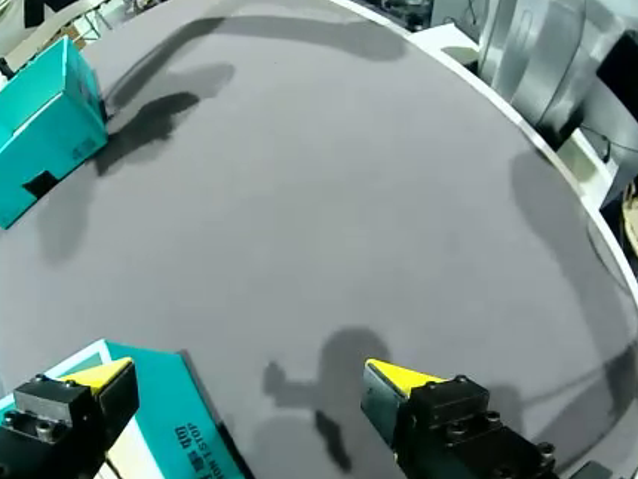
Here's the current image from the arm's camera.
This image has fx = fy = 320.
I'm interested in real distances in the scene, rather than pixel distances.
As the crow flies, the spot at pixel (224, 298) to the spot at pixel (407, 227) is 22.9 centimeters.
The spot at pixel (224, 298) and the spot at pixel (336, 9) differ in depth, and the closer of them is the spot at pixel (224, 298).
In this image, the depth of the spot at pixel (407, 227) is roughly 36.8 centimeters.
